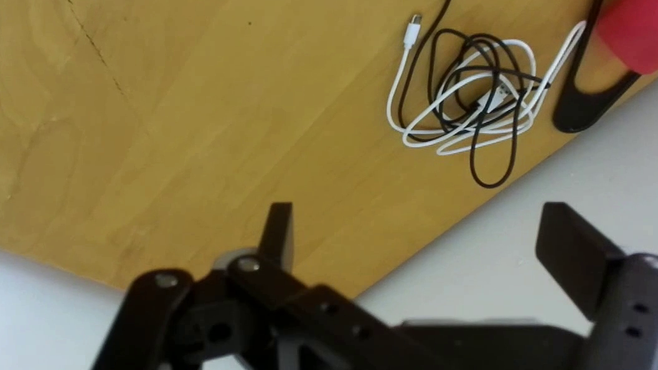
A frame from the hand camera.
how about point (608, 274), is it farther than 2 inches from the camera
A: No
B: Yes
Answer:
B
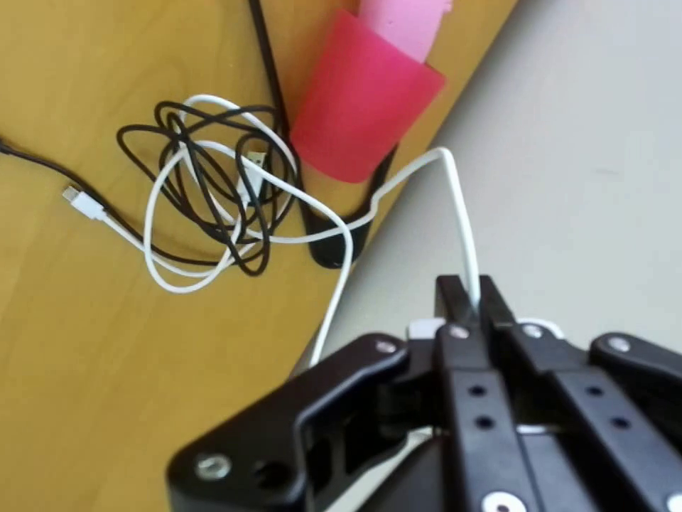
how about the charging codes at (252, 178), is it farther than 7.8 inches from the camera
A: Yes
B: No
Answer:
A
